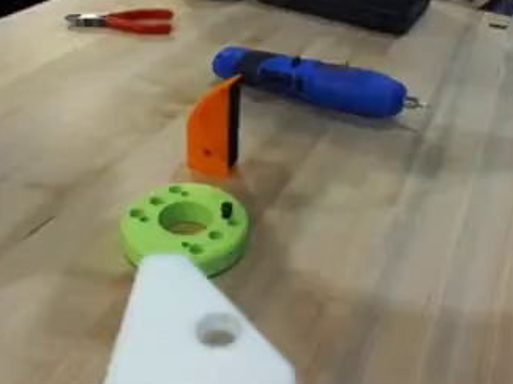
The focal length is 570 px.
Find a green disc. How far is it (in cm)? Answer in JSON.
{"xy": [185, 218], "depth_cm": 42.6}
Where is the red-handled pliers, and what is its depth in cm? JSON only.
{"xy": [146, 21], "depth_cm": 74.8}
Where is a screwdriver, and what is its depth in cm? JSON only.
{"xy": [346, 89], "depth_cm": 57.2}
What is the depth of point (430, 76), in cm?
69.3
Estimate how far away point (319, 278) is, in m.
0.40
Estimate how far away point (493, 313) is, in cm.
38.8
